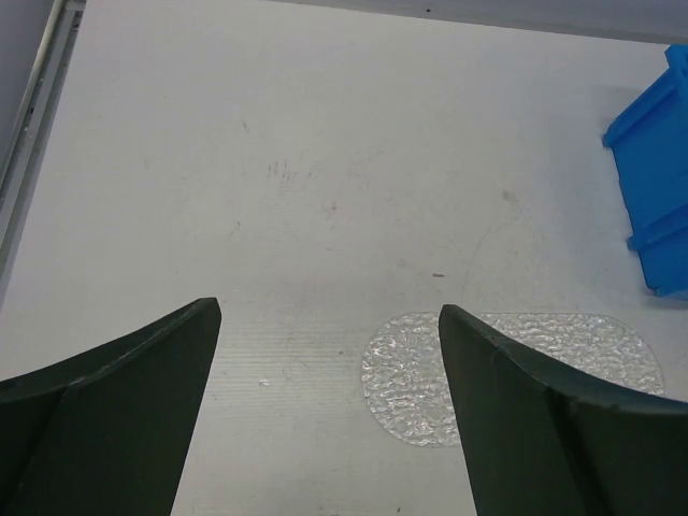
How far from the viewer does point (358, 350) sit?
0.380 meters

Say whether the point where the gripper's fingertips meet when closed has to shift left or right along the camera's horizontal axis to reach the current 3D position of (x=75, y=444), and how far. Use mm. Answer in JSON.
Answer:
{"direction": "left", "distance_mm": 41}

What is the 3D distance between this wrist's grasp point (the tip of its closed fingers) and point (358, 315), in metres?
0.246

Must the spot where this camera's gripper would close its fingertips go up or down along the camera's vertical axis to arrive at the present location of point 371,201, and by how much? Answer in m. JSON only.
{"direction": "up", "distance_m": 0.080}

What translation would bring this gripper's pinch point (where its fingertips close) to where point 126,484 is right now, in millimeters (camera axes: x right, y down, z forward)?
(-41, 30, -60)

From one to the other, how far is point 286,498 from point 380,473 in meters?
0.078

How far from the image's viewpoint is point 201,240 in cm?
40.0

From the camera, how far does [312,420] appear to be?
355mm

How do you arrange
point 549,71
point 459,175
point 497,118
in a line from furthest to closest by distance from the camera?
point 549,71 → point 497,118 → point 459,175

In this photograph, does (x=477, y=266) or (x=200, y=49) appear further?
(x=200, y=49)

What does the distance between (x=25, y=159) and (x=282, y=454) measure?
1.236 feet

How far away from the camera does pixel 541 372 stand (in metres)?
0.085

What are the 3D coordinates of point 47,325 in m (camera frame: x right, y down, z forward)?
(-0.251, 0.053, 0.357)

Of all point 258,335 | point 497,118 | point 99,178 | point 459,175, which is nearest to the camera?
point 258,335

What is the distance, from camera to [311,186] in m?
0.434

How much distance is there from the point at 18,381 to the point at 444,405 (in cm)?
34.6

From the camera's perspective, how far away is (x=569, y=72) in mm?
538

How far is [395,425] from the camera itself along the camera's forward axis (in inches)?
14.23

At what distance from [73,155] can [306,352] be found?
0.994 feet

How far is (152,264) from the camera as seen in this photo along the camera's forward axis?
38.6cm

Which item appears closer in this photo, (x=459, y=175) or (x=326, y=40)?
(x=459, y=175)

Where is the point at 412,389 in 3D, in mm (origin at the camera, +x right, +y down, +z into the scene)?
(62, 112, 374)

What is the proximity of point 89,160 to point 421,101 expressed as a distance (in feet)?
1.188

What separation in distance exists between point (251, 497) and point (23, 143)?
407mm

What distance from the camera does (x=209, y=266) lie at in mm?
392

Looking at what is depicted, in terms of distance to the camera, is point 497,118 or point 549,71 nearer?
point 497,118

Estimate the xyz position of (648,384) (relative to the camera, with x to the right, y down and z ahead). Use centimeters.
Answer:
(29.5, 11.7, 40.2)
